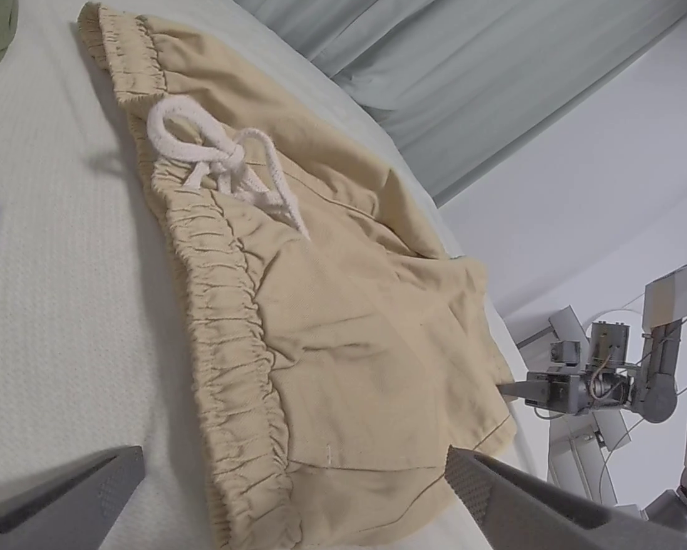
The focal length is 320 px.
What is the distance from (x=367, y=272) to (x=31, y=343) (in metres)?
0.218

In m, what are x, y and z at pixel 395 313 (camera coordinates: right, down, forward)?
(0.042, 0.031, 0.264)

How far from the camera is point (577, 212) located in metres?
1.866

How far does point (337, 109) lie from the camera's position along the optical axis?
733 millimetres

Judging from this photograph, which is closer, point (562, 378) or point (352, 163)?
point (352, 163)

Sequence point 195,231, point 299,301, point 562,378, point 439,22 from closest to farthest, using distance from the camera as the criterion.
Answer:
point 195,231
point 299,301
point 562,378
point 439,22

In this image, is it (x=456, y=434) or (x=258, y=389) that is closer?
(x=258, y=389)

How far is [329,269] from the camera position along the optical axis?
6.64 inches

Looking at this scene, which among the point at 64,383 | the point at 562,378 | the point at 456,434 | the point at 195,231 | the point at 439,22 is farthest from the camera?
the point at 439,22

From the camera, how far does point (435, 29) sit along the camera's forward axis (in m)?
1.170

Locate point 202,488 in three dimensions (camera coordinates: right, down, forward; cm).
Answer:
(-4.0, 6.4, 7.9)

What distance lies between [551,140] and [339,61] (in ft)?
5.081

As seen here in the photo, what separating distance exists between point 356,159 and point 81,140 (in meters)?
0.183

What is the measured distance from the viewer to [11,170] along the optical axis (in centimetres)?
7.5

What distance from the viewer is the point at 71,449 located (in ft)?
0.184

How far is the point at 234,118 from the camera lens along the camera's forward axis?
167mm

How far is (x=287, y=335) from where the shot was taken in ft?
0.408

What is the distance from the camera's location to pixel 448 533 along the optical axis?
16.5cm

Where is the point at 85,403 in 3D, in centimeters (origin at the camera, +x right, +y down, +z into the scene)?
(-6.8, 3.4, 6.5)

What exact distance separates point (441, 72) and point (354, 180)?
1.480m

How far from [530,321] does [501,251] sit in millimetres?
644

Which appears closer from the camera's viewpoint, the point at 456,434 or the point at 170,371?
the point at 170,371

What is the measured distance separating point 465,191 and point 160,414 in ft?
7.807
